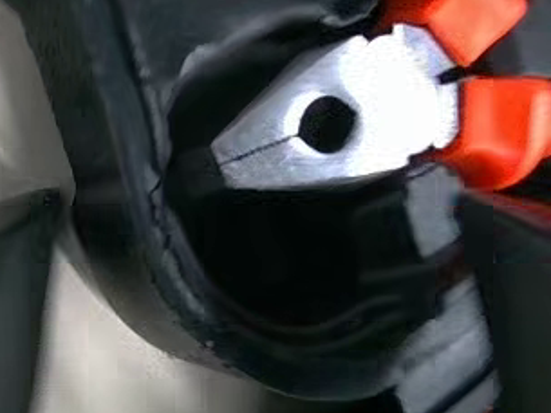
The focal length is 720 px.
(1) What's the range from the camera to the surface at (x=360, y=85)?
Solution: Looks like 10.5 cm.
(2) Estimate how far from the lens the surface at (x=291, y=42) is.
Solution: It's 10.4 cm away.
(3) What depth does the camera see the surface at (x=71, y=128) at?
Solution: Estimated at 9.1 cm.
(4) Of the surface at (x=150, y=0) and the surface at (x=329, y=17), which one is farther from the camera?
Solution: The surface at (x=329, y=17) is the more distant one.
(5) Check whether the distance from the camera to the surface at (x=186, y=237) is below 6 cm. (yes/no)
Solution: No
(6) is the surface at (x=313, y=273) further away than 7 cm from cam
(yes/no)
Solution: Yes
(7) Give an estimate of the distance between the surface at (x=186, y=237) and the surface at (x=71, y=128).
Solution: I'd say 2.1 cm.
